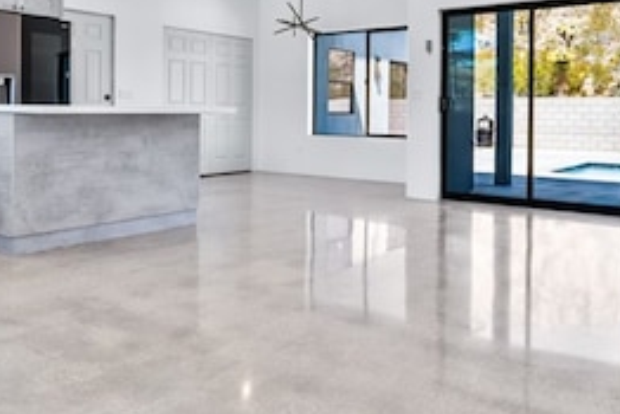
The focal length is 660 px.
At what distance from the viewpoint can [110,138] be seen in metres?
4.77

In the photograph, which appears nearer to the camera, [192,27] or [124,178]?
[124,178]

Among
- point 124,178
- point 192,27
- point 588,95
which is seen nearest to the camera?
point 124,178

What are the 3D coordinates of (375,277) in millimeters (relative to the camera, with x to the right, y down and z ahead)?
(367, 386, 3974)

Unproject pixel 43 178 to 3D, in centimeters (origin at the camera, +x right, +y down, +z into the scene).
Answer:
(-180, -20, 439)

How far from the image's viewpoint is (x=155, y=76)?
28.5 ft

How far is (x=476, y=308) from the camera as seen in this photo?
3412 mm

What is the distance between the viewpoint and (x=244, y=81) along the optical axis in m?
10.2

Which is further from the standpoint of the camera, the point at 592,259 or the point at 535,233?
the point at 535,233

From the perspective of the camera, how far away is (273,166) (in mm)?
10337

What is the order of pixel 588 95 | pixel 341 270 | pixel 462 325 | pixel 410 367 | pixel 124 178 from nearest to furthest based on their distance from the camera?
pixel 410 367, pixel 462 325, pixel 341 270, pixel 124 178, pixel 588 95

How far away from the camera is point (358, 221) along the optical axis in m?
5.94

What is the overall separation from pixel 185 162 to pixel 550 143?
442 cm

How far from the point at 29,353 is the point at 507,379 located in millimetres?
1808

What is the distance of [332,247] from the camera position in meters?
4.80

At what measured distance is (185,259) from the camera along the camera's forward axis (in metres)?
4.32

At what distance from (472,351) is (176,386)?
3.91 ft

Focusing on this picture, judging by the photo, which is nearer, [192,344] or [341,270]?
[192,344]

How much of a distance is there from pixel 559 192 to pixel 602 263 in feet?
11.1

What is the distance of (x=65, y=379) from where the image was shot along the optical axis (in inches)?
95.2

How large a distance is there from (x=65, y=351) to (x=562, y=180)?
768 centimetres

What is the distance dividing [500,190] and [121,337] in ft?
18.8

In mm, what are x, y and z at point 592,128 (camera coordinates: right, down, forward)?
(3372, -979, 8101)
